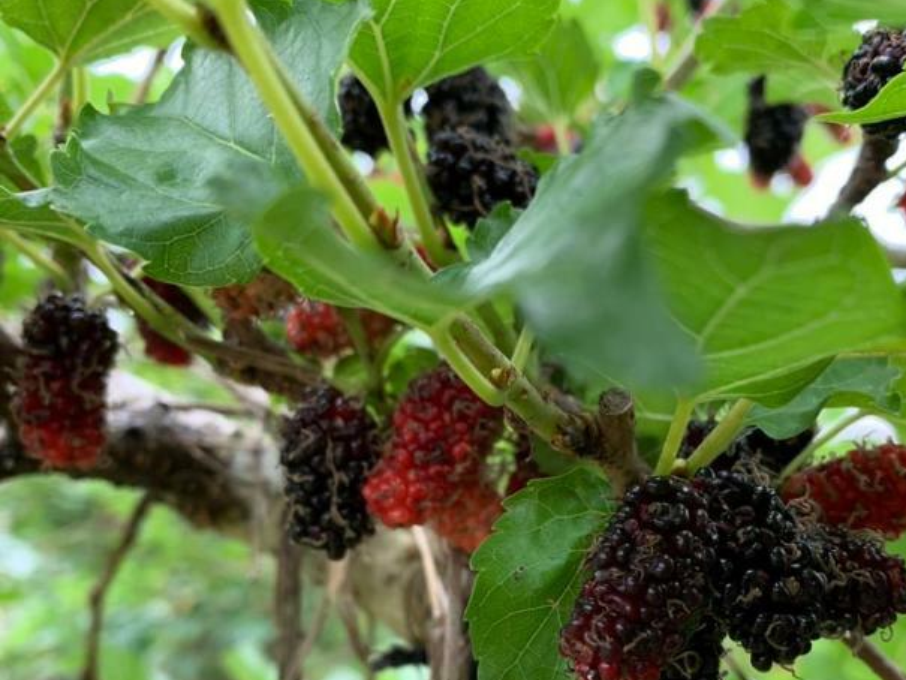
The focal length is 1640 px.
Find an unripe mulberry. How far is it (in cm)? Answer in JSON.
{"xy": [644, 589], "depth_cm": 18.5}
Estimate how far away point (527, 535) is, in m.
0.21
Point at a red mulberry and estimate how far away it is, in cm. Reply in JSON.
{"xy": [65, 382], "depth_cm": 26.4}
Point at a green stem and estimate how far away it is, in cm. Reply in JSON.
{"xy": [288, 114], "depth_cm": 16.5}
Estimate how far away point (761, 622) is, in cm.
19.2
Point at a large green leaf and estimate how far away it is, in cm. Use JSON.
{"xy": [201, 152], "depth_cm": 20.3}
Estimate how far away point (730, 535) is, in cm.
19.4
